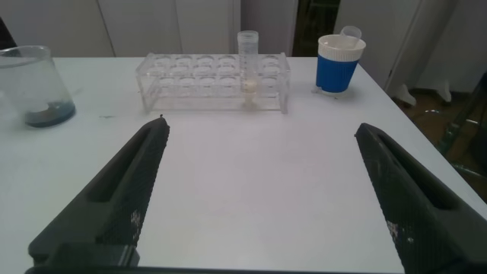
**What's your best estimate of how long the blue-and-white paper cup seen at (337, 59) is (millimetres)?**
103 millimeters

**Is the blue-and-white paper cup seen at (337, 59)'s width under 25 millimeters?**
no

